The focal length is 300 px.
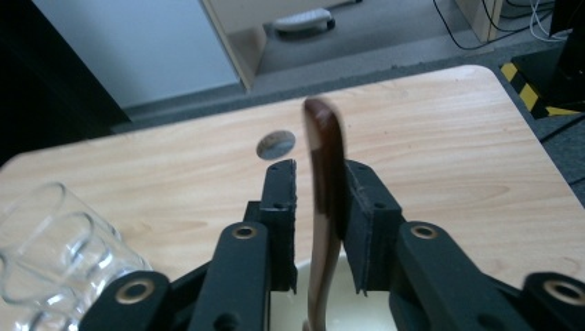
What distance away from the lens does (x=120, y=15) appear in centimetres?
135.0

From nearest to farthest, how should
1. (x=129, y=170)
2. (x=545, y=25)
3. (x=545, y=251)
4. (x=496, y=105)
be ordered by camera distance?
(x=545, y=251), (x=496, y=105), (x=129, y=170), (x=545, y=25)

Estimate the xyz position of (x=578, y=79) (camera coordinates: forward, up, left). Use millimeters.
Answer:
(1009, 291, -972)

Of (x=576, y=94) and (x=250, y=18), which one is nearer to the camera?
(x=576, y=94)

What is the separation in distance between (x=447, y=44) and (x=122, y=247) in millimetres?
1514

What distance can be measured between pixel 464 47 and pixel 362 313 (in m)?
1.461

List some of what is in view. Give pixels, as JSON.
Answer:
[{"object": "clear drinking glasses", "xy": [48, 242]}]

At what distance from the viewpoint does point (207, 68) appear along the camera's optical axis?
5.055 feet

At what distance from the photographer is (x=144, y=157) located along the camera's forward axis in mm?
429

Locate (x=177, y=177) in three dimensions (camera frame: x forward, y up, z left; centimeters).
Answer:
(37.6, -1.5, 14.4)

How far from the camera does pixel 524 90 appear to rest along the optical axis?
1071mm

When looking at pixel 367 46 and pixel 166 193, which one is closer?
pixel 166 193

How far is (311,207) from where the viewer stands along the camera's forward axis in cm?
28.4

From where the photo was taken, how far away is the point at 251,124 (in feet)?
1.313

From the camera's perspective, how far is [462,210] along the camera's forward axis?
23.7cm

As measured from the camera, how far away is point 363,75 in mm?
1393

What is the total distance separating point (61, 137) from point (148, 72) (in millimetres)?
513

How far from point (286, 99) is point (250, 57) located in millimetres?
415
